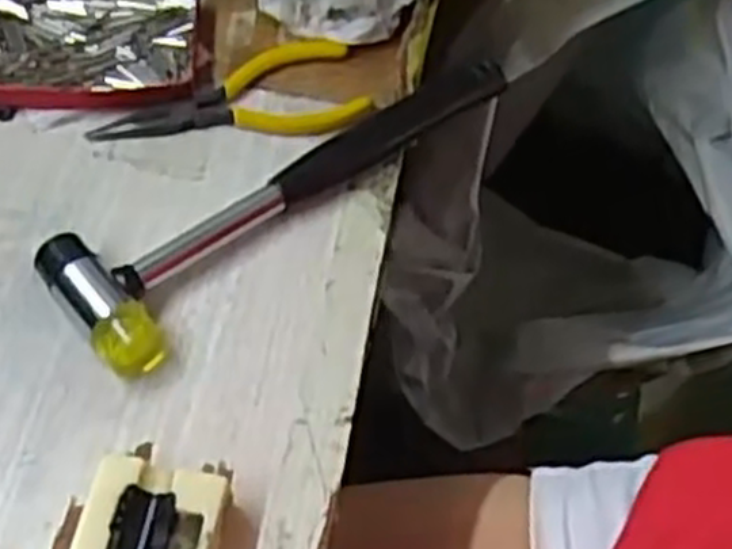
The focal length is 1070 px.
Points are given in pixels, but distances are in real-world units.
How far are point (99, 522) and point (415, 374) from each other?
43.7 cm

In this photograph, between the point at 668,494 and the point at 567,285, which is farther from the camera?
the point at 567,285

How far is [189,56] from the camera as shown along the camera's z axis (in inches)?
19.82

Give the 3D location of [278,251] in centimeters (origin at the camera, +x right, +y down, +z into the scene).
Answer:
(-3.8, -1.0, 45.1)

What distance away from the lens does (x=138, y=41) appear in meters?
0.51

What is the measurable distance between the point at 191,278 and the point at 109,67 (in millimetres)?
131

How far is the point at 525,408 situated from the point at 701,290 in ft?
0.73

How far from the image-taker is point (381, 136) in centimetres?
48.7

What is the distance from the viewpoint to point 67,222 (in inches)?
17.75

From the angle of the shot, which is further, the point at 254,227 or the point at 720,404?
the point at 720,404

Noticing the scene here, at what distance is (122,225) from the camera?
452mm

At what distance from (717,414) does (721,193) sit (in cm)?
33.3

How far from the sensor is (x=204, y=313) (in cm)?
43.1

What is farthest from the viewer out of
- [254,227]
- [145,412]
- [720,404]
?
[720,404]

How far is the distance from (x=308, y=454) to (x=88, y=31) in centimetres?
24.4

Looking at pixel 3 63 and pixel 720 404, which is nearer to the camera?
pixel 3 63

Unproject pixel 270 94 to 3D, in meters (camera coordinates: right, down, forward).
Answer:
(-0.046, -0.085, 0.498)

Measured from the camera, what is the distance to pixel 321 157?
47.2cm

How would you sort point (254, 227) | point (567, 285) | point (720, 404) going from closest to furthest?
point (254, 227), point (567, 285), point (720, 404)

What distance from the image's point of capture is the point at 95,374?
1.336ft

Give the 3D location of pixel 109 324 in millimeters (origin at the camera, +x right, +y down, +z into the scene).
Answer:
(-97, 19, 397)

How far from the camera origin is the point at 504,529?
0.51m

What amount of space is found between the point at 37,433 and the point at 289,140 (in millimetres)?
177
